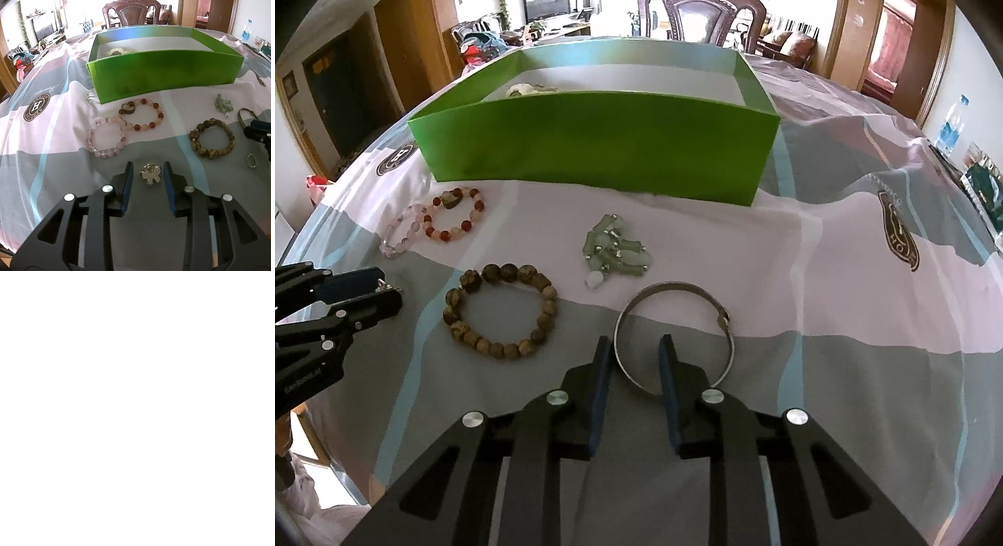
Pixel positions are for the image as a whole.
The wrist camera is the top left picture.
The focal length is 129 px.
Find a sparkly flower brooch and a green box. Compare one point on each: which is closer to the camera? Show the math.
Sparkly flower brooch: pixel (150, 173), depth ≈ 12.8 cm
Green box: pixel (164, 70), depth ≈ 16.8 cm
Comparison: 12.8 < 16.8
Answer: sparkly flower brooch
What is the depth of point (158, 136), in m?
0.16
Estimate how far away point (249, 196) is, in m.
0.11
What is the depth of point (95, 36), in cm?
21.3
